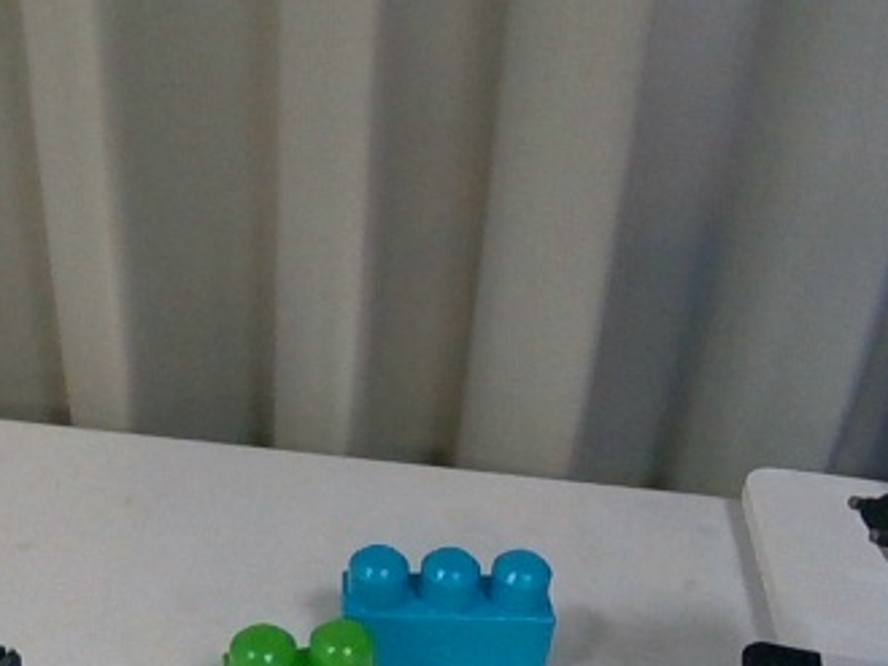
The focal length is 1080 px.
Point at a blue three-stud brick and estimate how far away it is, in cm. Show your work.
Location: (446, 621)
Opposite edges: (342, 609), (555, 617)
Span in pixels = √((555 − 342)² + (617 − 609)²) = 213 px
Physical span ≈ 9.6 cm
Depth = focal length × physical span / span in pixels = 1080 × 9.6 / 213 = 48.7 cm
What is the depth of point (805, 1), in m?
0.561
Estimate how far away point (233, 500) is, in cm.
62.8
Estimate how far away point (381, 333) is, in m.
0.683
